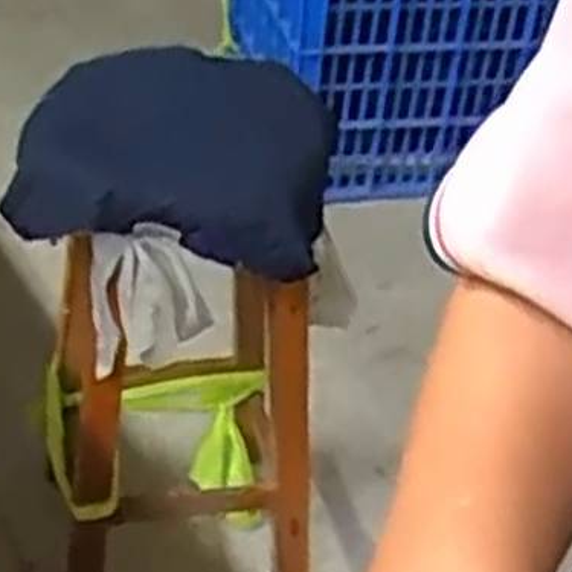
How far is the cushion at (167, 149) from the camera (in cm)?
102.9
